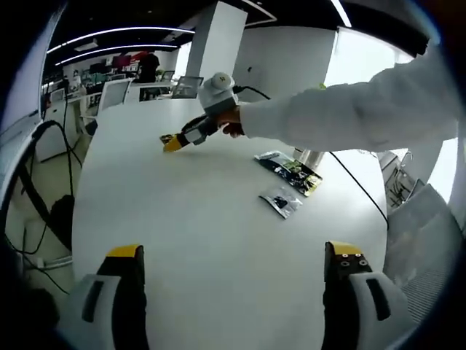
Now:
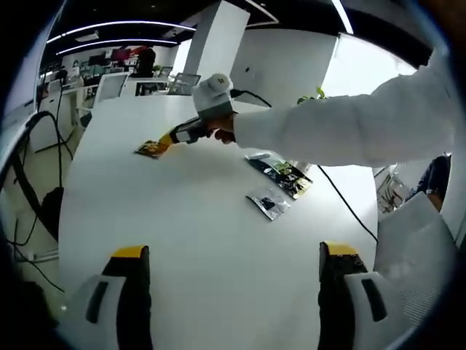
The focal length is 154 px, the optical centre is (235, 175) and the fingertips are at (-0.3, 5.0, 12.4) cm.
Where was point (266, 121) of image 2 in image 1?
[270, 110]
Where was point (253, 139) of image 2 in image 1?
[260, 128]
